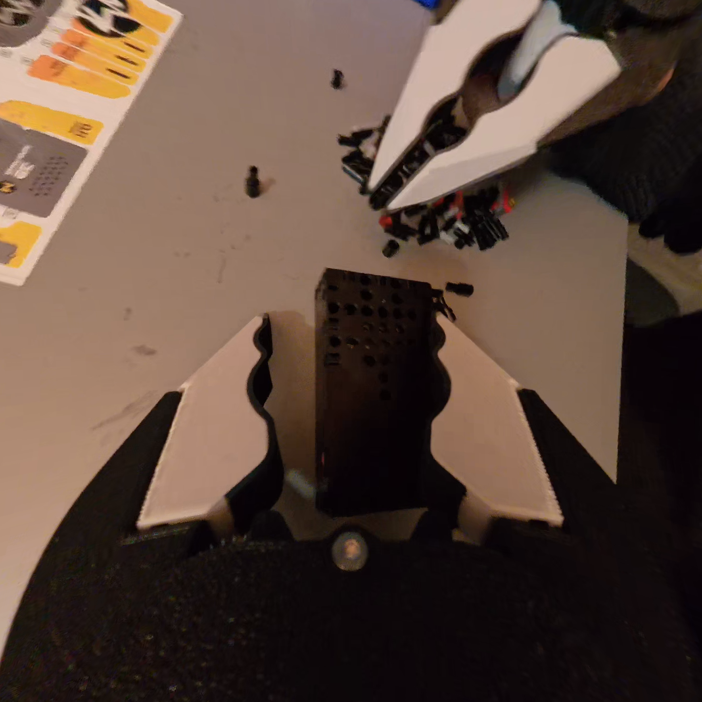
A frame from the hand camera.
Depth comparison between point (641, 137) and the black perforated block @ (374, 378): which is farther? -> Point (641, 137)
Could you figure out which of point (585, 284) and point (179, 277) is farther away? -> Point (585, 284)
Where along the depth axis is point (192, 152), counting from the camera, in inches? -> ~6.7 in
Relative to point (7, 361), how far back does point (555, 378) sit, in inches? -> ~3.4 in
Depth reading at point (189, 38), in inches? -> ~7.5 in
